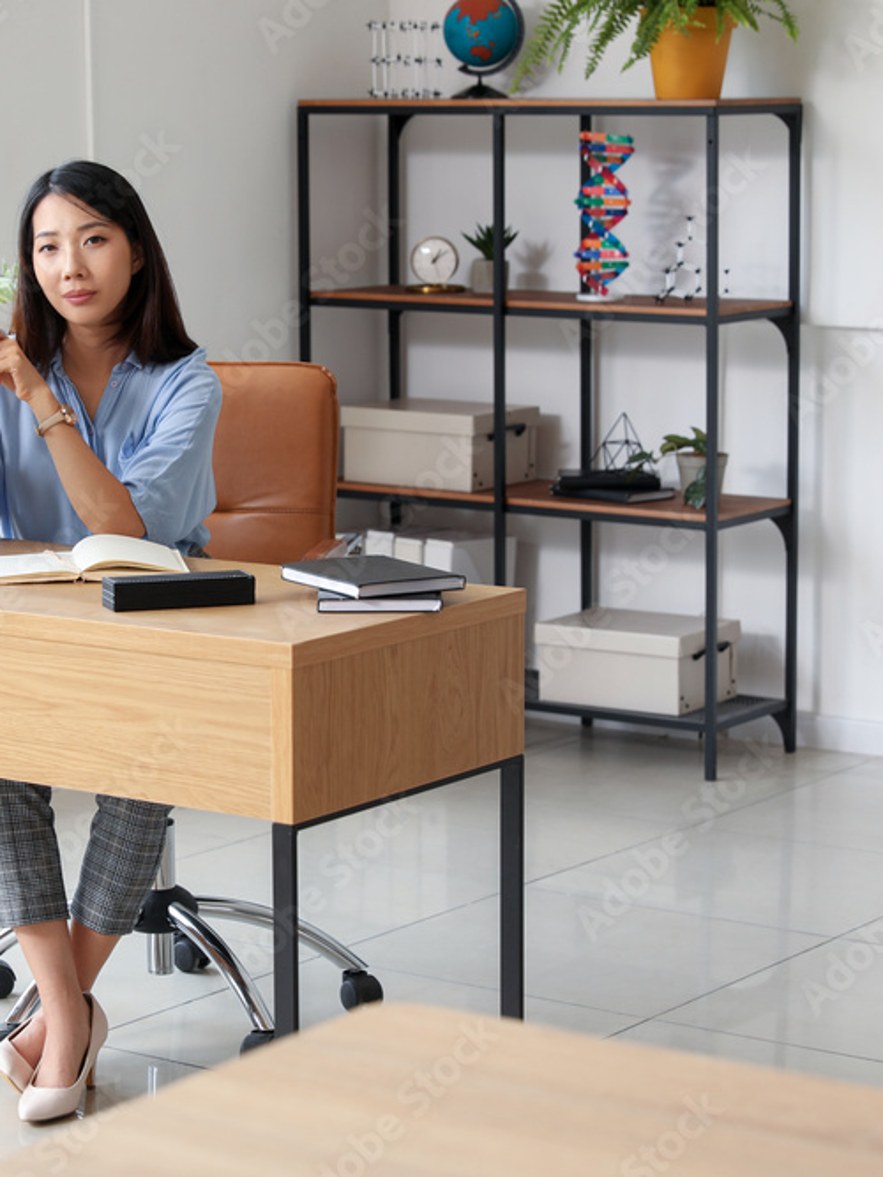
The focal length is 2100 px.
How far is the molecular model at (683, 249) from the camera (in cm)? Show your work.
Edge pixels: (690, 215), (690, 301)
Physical span ≈ 20.3 cm
Apparent span = 301 - 215 = 86 px
Depth = focal length · physical span / apparent span = 2100 · 20.3 / 86 = 495.7 cm
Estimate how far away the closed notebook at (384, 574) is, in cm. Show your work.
Edge pixels: (281, 576), (464, 576)
Physical span ≈ 22.4 cm
Apparent span = 464 - 281 = 183 px
Depth = focal length · physical span / apparent span = 2100 · 22.4 / 183 = 257.0 cm
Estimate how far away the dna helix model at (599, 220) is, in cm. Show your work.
Edge pixels: (607, 133), (599, 301)
Physical span ≈ 38.9 cm
Apparent span = √((607 - 599)² + (301 - 133)²) = 168 px
Depth = focal length · physical span / apparent span = 2100 · 38.9 / 168 = 486.2 cm
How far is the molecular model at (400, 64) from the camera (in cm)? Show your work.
Edge pixels: (405, 20), (405, 98)
Physical span ≈ 20.0 cm
Apparent span = 98 - 20 = 78 px
Depth = focal length · physical span / apparent span = 2100 · 20.0 / 78 = 538.5 cm
